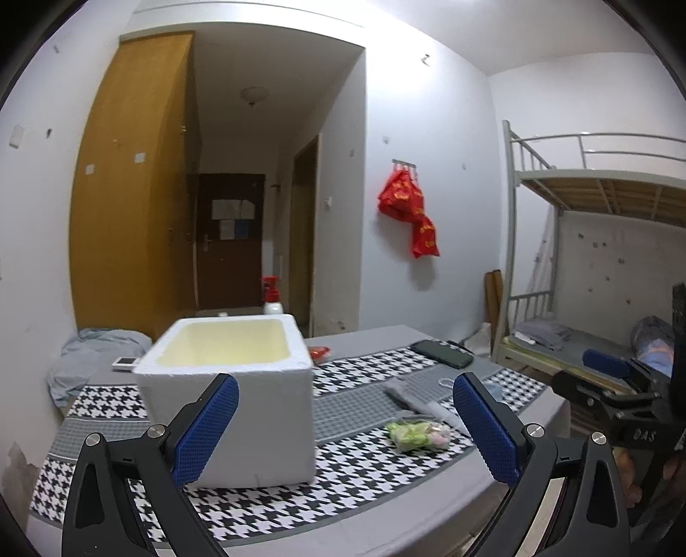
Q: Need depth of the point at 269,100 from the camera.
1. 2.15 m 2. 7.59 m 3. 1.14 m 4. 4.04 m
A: 1
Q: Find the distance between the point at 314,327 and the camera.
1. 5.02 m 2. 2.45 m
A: 2
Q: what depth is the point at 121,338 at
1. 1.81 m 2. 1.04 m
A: 2
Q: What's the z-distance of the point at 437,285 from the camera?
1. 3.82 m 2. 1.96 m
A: 2
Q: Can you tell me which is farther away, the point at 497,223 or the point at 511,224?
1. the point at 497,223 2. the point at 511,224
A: 1
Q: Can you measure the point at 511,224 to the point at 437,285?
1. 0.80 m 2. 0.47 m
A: 1
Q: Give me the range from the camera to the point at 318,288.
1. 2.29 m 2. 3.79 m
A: 1
